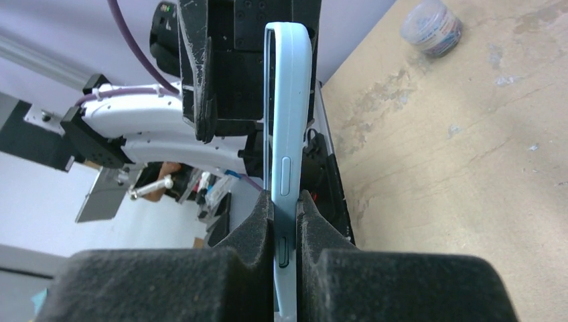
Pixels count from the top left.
the light blue case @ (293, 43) sideways distance from gripper = 0.003m to the right
forward TCP travel left to the plastic jar = 0.277m
the light blue case offset from fingertips along pointing direction = 0.008m
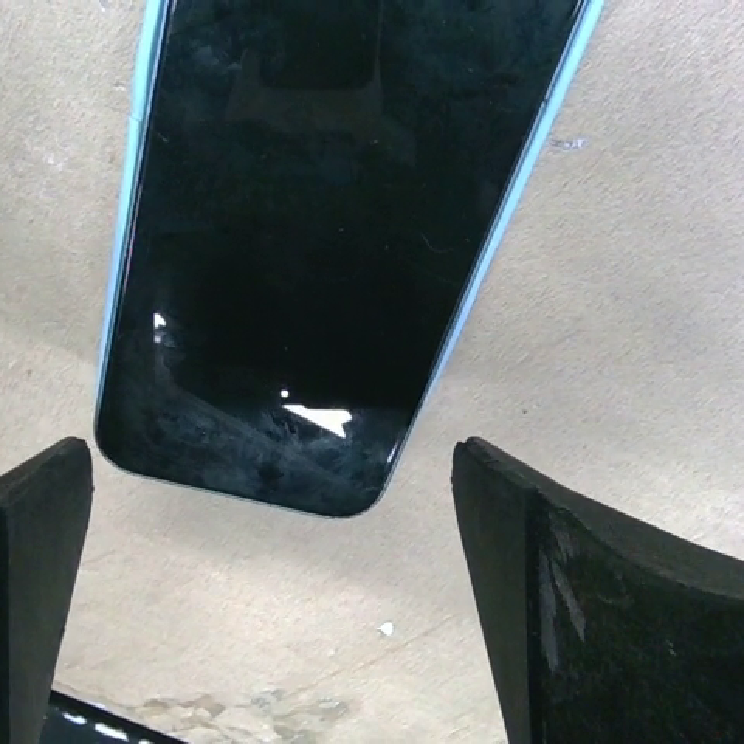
the bare phone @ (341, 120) sideways distance from gripper = 0.013m to the right
forward TCP travel left to the bare phone = 0.034m
